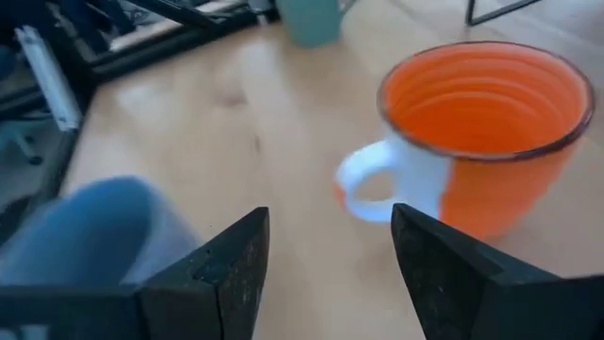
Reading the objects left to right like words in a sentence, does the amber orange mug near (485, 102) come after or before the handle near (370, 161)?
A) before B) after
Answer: B
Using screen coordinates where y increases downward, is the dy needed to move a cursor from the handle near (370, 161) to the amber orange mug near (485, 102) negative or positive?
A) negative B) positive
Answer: A
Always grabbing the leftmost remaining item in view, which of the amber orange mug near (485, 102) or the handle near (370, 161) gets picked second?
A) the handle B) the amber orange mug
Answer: B
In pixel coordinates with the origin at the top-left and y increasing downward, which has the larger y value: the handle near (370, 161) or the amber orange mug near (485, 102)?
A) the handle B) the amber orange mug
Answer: A
